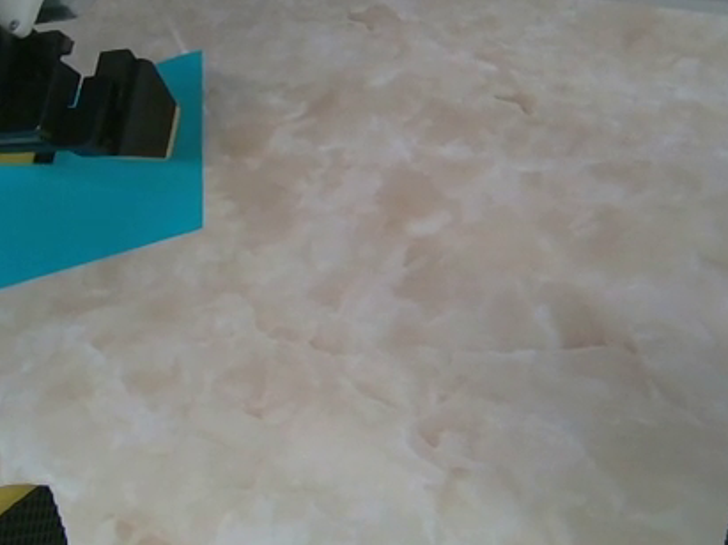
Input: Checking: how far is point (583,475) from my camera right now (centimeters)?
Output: Approx. 28.2 cm
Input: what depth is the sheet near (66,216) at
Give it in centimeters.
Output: Approx. 46.6 cm
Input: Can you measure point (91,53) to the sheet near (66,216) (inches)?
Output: Approx. 7.8 in
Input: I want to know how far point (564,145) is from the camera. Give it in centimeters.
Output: Approx. 39.3 cm
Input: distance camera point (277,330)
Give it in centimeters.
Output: Approx. 36.6 cm
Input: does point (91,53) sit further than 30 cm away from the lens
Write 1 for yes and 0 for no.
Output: 1
